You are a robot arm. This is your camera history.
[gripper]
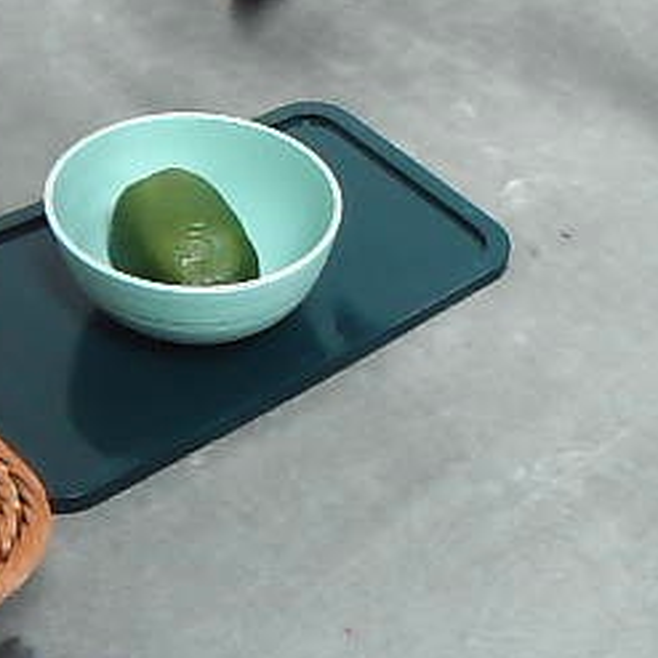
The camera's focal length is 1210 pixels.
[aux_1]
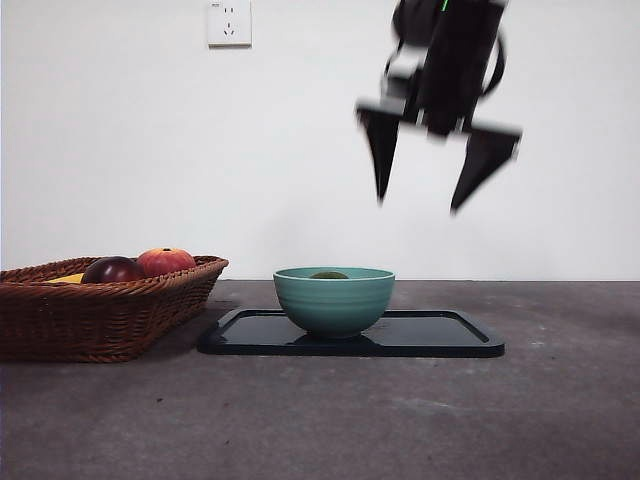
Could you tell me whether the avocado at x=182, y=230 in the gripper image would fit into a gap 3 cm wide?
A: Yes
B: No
B

